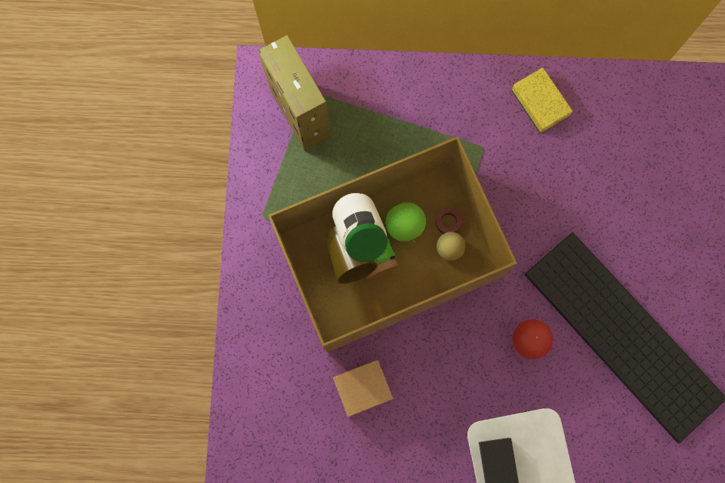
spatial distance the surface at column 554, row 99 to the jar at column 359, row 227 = 54cm
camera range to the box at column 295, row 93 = 161cm
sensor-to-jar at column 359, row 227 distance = 153cm
